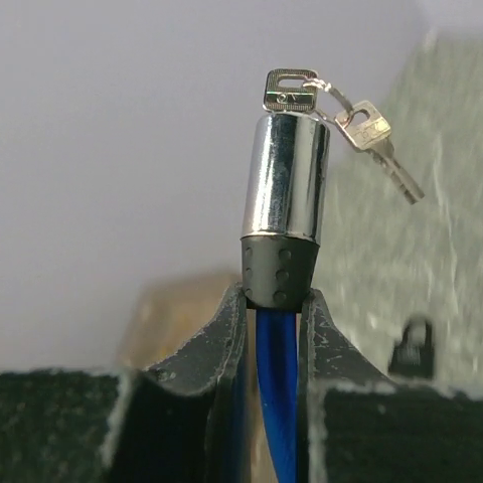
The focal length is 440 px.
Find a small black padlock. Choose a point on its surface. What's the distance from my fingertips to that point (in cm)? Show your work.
Where the fingertips would meet: pixel (283, 295), depth ≈ 14.9 cm
Small black padlock: pixel (411, 364), depth ≈ 56.4 cm
Ahead = object depth - fingertip depth = 56.4 - 14.9 = 41.5 cm
Right of the fingertips ≈ 14.8 cm
Down from the fingertips ≈ 13.9 cm
Distance = sqrt(ahead^2 + right^2 + down^2) = sqrt(41.5^2 + 14.8^2 + 13.9^2) = 46.2 cm
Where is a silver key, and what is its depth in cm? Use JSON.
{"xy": [366, 135], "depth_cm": 16.1}
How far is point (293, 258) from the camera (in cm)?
12.8
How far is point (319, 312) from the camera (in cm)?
11.3
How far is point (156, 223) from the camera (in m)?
0.704
